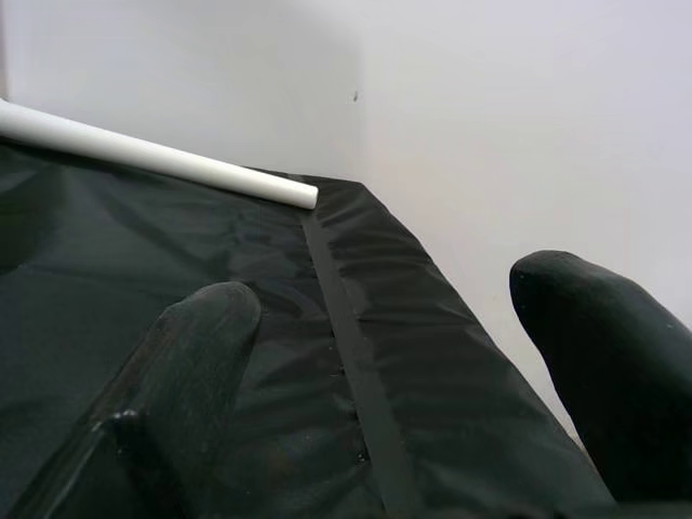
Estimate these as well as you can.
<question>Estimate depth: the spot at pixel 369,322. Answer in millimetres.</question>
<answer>286 millimetres</answer>
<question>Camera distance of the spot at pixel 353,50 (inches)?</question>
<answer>20.7 inches</answer>
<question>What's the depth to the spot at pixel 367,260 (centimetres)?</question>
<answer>38.1 centimetres</answer>
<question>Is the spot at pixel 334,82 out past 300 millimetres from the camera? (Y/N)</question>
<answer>Y</answer>
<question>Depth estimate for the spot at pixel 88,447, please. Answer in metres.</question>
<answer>0.054 metres</answer>
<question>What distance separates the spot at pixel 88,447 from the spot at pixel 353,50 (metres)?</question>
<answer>0.544 metres</answer>
